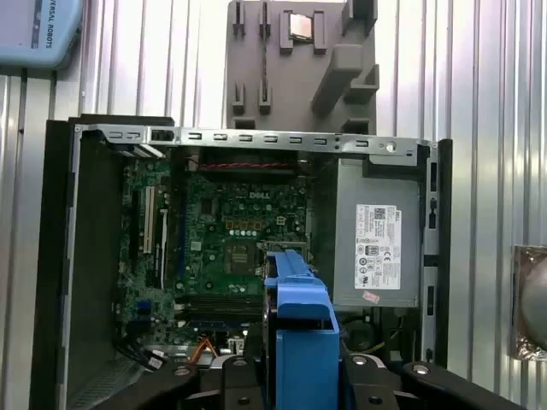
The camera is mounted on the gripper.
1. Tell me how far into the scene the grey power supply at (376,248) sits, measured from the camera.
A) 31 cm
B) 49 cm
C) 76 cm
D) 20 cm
A) 31 cm
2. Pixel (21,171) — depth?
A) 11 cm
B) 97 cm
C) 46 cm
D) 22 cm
C) 46 cm
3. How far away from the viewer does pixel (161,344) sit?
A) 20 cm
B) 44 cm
B) 44 cm
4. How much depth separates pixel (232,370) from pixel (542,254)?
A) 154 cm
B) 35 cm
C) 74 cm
B) 35 cm
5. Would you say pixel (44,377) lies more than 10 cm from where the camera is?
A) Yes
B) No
A) Yes
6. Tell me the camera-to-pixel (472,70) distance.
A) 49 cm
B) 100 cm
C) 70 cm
A) 49 cm
